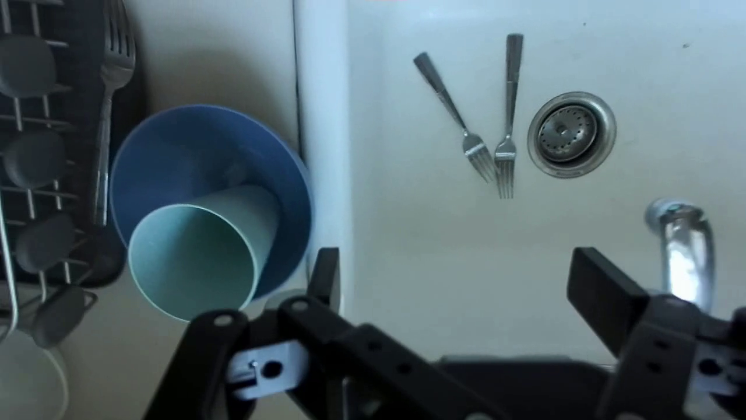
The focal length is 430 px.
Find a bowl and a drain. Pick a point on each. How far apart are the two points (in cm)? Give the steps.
Bowl: pixel (180, 148), depth ≈ 38.9 cm
Drain: pixel (568, 134), depth ≈ 57.6 cm
Gap in the image plane ≈ 44.0 cm
Depth gap = 57.6 − 38.9 = 18.7 cm
Total distance = √(gap in the image plane² + depth gap²) = √(44.0² + 18.7²) = 47.8 cm
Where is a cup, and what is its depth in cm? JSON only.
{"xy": [250, 219], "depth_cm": 31.2}
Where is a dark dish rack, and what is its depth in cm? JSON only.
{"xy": [38, 158], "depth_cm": 28.9}
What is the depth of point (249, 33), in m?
0.364
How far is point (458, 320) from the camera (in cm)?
63.2
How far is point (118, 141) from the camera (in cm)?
38.7
